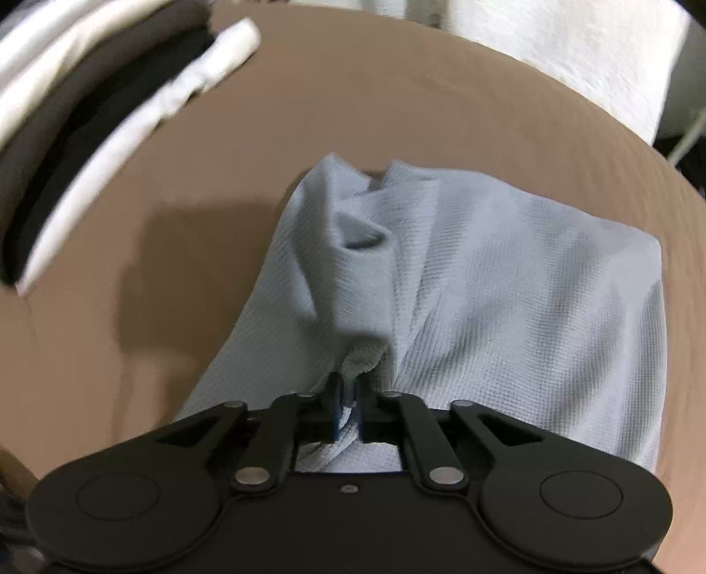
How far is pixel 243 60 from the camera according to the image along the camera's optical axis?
0.932 ft

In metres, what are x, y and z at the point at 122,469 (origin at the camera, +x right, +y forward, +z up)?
(-0.046, 0.047, -0.033)

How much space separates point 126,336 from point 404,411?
7.96 inches

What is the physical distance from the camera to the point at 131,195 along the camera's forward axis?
23.6cm

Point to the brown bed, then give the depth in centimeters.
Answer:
(397,97), 26.4 centimeters

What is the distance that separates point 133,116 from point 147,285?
184 mm

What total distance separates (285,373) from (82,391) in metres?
0.18

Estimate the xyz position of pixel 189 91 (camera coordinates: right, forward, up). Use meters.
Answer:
(-0.170, 0.259, 0.225)

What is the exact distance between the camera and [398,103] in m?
0.26

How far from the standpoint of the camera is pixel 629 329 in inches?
6.83

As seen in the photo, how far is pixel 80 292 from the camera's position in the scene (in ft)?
0.67

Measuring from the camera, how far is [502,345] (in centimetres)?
17.5

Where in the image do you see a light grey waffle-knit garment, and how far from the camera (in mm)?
(507,282), 190 mm

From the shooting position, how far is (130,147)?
0.24m

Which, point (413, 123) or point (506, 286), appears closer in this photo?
point (506, 286)

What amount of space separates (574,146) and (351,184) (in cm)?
24.4

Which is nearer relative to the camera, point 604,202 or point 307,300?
point 307,300

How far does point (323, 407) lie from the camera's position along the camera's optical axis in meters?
0.10

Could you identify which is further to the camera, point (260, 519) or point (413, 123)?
point (413, 123)
